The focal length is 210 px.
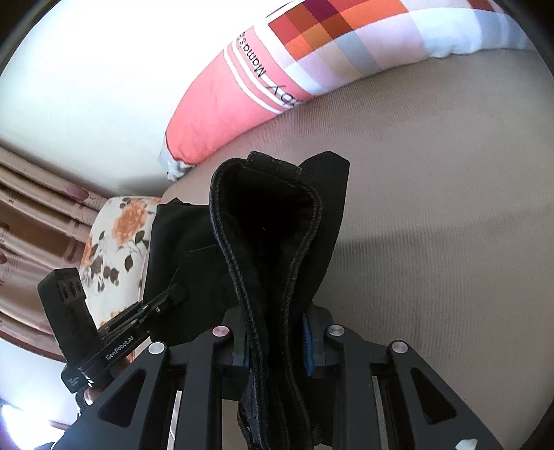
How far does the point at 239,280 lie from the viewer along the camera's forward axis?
0.273 feet

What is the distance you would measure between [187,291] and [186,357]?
0.481 ft

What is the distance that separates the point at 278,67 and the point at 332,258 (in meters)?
0.255

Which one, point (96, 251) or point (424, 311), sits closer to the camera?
point (424, 311)

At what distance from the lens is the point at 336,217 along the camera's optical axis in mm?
103

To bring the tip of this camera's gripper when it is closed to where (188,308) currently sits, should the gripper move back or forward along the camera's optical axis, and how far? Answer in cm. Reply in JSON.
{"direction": "forward", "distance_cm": 6.6}

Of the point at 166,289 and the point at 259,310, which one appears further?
the point at 166,289

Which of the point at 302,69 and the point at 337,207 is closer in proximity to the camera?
the point at 337,207

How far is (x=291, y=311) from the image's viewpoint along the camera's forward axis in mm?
88

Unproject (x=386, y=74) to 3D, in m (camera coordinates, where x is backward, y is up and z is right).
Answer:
(-0.204, 0.224, 0.155)

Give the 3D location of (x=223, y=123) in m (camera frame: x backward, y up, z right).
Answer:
(-0.350, 0.208, -0.098)

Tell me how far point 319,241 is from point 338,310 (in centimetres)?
10.2

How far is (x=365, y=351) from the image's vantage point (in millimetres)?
64

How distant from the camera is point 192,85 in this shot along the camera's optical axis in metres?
0.323

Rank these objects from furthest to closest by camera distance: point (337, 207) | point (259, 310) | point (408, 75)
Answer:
point (408, 75) → point (337, 207) → point (259, 310)

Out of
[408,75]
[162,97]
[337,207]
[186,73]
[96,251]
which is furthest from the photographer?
[96,251]

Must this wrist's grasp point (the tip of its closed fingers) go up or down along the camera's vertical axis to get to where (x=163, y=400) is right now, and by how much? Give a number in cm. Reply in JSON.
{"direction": "down", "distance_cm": 1.8}

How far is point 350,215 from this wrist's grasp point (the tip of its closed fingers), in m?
0.109

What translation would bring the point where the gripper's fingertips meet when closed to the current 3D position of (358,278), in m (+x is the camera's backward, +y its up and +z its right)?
(-0.040, 0.000, 0.069)

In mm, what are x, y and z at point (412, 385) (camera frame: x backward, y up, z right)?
(-45, -48, 44)

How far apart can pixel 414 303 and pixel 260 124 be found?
0.370 metres

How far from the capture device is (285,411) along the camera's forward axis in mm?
68

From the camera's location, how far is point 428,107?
15.7 cm

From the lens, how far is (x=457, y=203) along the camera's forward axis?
12.5 centimetres

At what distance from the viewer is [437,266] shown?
127 millimetres

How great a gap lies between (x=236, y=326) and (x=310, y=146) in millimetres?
241
